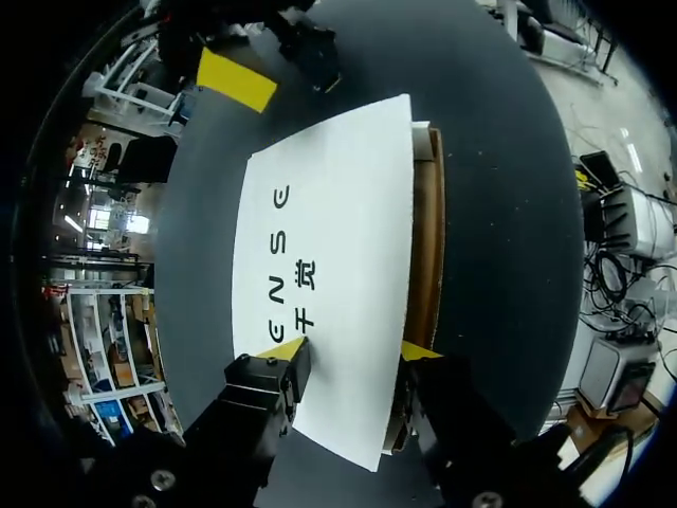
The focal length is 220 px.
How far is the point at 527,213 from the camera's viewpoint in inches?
4.28

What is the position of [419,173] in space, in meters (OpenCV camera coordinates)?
(0.045, -0.056, 0.128)

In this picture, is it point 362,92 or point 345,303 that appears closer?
point 345,303

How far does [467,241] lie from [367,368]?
97 mm

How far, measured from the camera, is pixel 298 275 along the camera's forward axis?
0.122 metres

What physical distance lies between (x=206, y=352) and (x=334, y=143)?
0.319 m

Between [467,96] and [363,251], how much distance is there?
0.160 metres

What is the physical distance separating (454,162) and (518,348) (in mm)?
135

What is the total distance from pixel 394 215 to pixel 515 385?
0.471ft

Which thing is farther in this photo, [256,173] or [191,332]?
[191,332]

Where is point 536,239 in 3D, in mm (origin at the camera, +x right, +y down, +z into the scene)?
(122, -14, 105)

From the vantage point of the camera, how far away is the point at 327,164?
4.45 inches

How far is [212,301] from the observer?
249 mm

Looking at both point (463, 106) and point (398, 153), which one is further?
point (463, 106)

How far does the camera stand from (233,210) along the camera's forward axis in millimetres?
235

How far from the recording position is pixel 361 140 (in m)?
0.101

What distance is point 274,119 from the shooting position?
0.218 metres

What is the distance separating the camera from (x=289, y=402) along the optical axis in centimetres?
7.4

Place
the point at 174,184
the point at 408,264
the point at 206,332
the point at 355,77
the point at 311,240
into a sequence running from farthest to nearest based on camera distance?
1. the point at 174,184
2. the point at 206,332
3. the point at 355,77
4. the point at 311,240
5. the point at 408,264

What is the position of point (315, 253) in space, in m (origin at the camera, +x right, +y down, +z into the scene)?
(-0.017, -0.004, 0.115)

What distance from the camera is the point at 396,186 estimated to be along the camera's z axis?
0.296ft

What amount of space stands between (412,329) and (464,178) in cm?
10.6

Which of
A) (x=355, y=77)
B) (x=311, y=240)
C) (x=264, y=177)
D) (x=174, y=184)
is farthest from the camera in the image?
(x=174, y=184)
